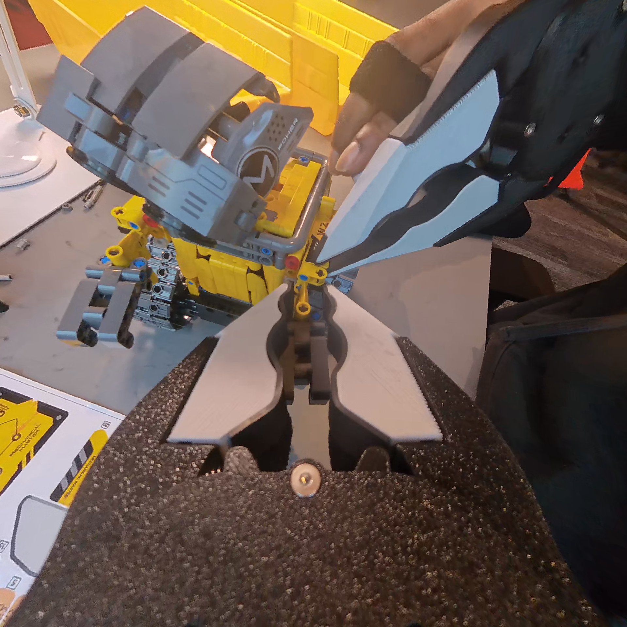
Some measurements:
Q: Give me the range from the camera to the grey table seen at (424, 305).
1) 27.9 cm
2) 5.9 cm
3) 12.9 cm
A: 1)
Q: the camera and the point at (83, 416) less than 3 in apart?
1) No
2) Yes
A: 1)
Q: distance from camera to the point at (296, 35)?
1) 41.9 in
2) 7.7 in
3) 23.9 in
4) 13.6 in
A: 4)
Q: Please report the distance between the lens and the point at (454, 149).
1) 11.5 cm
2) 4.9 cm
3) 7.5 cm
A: 1)
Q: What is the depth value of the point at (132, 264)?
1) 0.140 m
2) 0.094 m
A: 1)
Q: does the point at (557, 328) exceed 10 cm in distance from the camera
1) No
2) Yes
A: 2)
